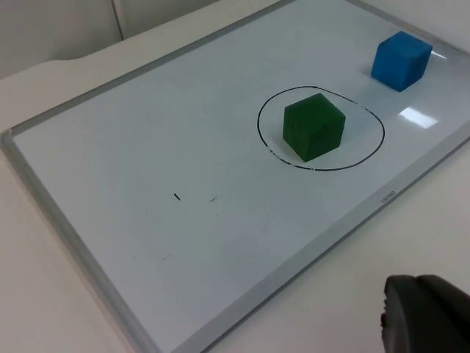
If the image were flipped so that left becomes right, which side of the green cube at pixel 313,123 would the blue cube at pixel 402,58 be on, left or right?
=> Left.
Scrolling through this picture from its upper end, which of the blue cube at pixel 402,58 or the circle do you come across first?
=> The blue cube.
